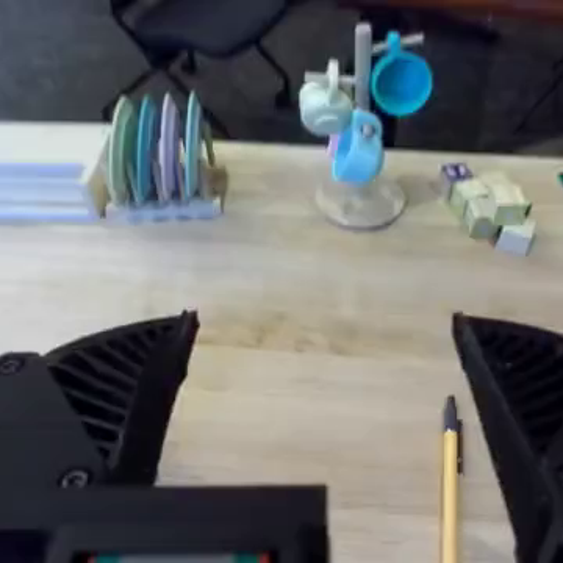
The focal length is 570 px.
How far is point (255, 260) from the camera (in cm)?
60.3
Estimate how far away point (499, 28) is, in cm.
290.4
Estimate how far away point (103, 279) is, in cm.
58.5
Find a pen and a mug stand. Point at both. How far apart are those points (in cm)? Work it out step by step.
Pen: pixel (454, 424), depth ~ 46.7 cm
Mug stand: pixel (360, 205), depth ~ 64.7 cm
Offset in the image plane ~ 21.0 cm
Depth offset = 64.7 - 46.7 = 18.0 cm
Straight-line distance = sqrt(offset in the image plane**2 + depth offset**2) = sqrt(21.0**2 + 18.0**2) = 27.7 cm
